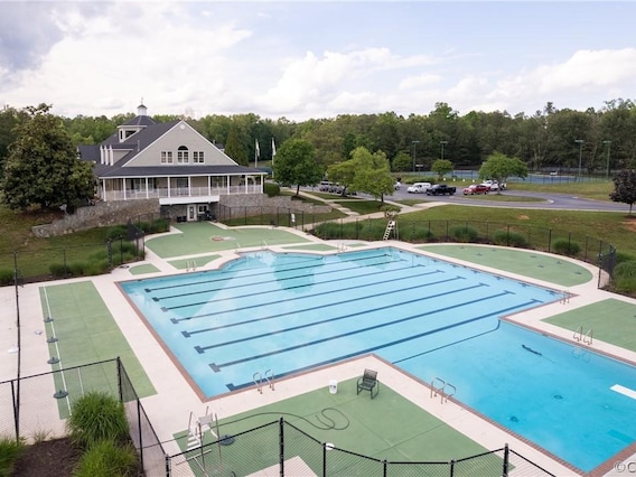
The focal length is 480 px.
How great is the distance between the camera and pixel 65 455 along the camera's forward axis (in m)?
9.61

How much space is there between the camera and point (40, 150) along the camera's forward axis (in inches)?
1290

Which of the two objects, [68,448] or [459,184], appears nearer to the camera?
[68,448]

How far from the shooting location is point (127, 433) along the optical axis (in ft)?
33.1

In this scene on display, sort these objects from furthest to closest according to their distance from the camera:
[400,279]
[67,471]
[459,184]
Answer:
1. [459,184]
2. [400,279]
3. [67,471]

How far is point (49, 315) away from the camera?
18.4m

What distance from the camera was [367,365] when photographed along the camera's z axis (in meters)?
14.0

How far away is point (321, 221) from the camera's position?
42.1m

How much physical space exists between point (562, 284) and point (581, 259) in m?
6.46

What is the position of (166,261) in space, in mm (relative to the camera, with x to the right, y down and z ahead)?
(-8606, 1304, 27348)

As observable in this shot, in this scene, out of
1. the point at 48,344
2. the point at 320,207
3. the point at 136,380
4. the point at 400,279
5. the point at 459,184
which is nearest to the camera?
the point at 136,380

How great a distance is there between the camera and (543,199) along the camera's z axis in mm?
50215

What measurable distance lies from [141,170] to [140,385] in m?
30.0

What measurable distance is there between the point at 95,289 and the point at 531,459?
62.2 ft

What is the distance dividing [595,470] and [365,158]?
43.1m

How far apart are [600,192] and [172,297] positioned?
52.7 metres

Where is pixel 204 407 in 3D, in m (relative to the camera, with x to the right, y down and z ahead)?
(-2.77, 4.11, 11.73)

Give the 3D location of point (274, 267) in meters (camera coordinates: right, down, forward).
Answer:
(-2.41, 1.61, 26.96)

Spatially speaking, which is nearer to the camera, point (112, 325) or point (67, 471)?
point (67, 471)

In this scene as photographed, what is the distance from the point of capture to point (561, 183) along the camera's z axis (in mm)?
71103

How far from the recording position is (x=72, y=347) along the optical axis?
15.4 meters

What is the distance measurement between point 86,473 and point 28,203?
98.5 feet

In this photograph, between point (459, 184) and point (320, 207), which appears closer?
point (320, 207)
